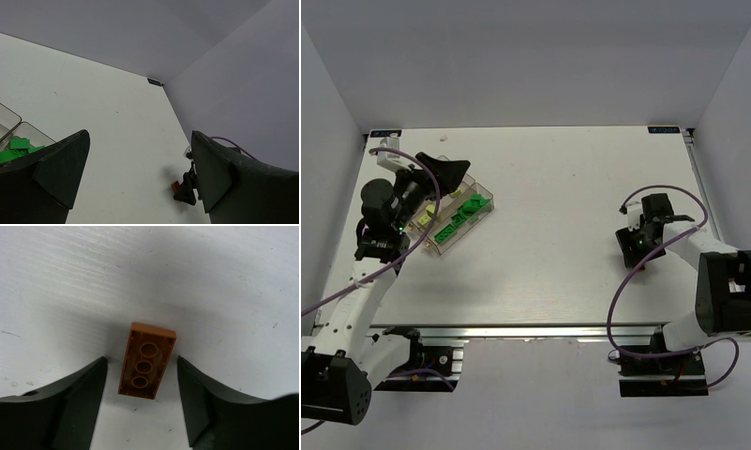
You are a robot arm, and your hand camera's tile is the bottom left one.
fingertip-to-orange lego at x=147, y=367 lateral offset:
Right by 0.5 centimetres.
